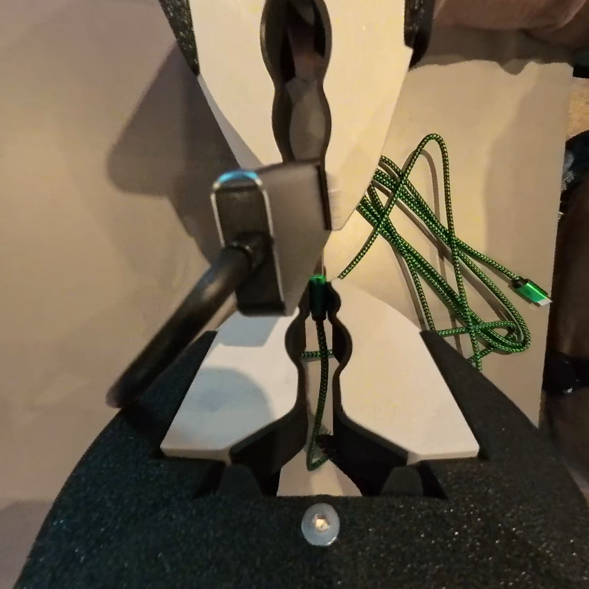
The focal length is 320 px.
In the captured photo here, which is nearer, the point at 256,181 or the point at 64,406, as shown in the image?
the point at 256,181

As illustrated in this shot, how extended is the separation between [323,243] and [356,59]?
0.175 feet

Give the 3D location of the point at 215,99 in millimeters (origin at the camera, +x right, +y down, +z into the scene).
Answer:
(-24, -61, 106)

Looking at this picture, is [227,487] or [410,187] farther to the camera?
[410,187]

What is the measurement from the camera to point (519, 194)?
21.8 cm

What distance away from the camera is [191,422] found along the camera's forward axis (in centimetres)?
6.9

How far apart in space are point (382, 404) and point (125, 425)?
0.055m

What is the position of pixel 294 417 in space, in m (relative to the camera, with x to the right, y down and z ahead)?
(0.000, 0.027, 0.069)

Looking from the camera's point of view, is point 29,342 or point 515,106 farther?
point 515,106

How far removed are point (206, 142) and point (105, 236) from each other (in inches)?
3.30

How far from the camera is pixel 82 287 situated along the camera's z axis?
202mm

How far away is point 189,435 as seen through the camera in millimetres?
66

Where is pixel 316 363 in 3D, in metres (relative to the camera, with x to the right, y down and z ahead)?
(0.016, 0.046, 0.207)

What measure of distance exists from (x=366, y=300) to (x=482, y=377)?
4.3 cm

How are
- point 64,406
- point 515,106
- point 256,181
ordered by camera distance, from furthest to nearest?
point 515,106 → point 64,406 → point 256,181

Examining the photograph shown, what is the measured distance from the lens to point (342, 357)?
98 mm

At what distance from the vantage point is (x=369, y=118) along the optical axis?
0.097 m

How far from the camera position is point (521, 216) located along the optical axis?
21.7 cm

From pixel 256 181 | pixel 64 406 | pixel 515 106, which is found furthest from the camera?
pixel 515 106

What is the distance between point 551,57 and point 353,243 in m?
0.203

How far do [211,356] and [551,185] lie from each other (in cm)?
26.5

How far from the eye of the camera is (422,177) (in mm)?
215

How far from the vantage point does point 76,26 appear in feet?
0.682
